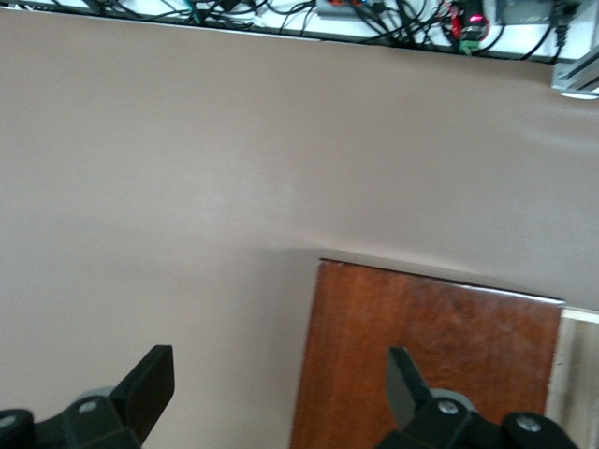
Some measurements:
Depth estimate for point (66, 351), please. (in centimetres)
67.3 centimetres
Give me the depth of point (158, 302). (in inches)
25.6 inches
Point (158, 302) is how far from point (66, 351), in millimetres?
207 millimetres
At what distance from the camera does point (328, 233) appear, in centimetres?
61.3 centimetres
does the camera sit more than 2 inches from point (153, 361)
Yes
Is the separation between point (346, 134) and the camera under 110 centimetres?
Yes
